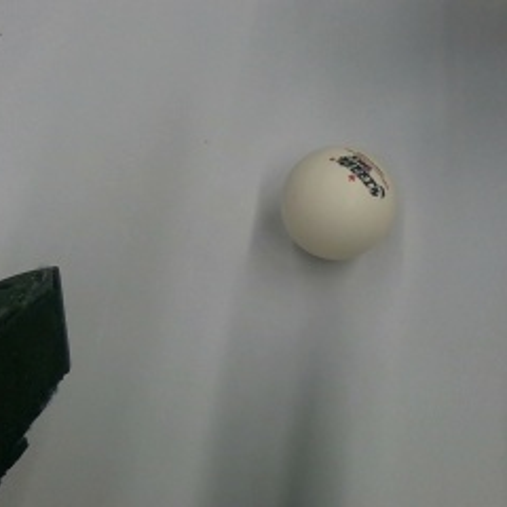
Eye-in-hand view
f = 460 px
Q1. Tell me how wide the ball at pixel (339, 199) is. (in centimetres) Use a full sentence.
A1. Measured across, the ball at pixel (339, 199) comes to 3.8 cm.

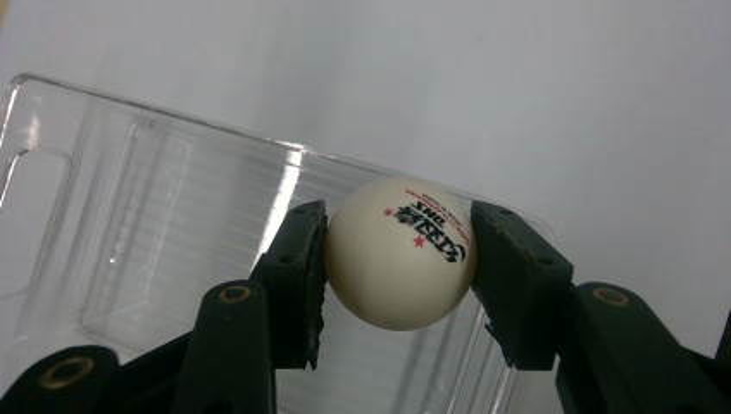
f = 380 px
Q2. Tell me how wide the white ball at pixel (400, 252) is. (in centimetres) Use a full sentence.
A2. Measured across, the white ball at pixel (400, 252) comes to 3.3 cm.

